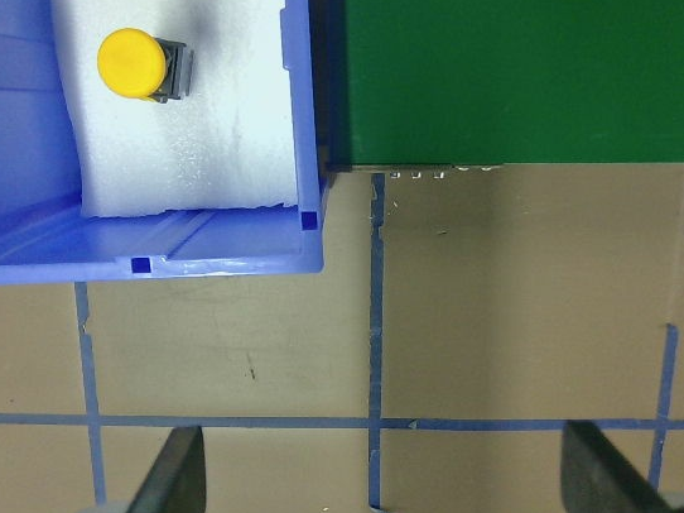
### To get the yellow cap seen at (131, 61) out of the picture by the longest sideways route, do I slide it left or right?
Right.

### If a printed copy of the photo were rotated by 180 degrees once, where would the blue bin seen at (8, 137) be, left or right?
Right.

